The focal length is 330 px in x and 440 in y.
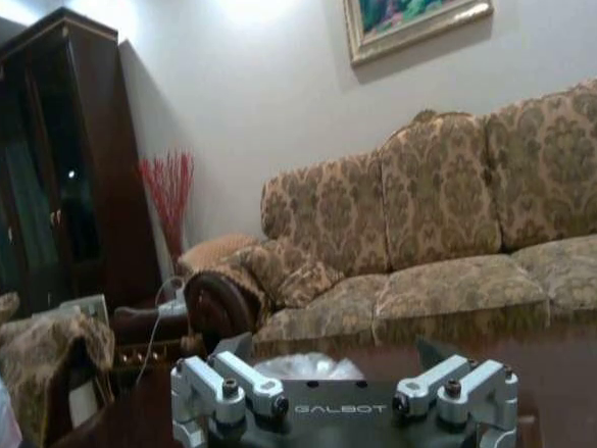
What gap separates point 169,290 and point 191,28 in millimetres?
1523

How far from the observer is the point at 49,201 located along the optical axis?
8.545 ft

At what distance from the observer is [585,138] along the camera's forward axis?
141.0 centimetres

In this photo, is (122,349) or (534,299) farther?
(122,349)

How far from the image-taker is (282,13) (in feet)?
7.396

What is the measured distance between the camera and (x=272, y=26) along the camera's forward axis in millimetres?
2287

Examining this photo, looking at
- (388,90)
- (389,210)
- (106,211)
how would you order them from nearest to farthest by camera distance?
(389,210), (388,90), (106,211)

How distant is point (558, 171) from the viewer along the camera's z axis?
56.79 inches

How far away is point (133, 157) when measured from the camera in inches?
107.59

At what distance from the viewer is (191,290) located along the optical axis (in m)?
1.550

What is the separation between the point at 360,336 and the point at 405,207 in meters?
0.723

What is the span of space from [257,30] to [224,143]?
646mm

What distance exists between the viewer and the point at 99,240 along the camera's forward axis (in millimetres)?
2443

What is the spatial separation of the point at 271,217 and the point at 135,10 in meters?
1.801

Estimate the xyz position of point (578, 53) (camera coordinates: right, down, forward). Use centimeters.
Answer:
(146.7, -67.1, 168.3)

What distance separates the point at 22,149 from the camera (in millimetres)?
2650

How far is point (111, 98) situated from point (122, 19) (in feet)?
1.717

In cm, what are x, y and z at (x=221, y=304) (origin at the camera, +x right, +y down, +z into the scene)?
(-34.2, 27.1, 149.1)

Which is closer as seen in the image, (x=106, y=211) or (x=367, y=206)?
(x=367, y=206)

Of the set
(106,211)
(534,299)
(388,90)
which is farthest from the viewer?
(106,211)

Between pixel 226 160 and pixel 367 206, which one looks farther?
pixel 226 160

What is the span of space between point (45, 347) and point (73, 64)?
5.925 feet

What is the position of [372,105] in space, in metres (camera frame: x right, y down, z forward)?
(0.472, -0.562, 2.095)
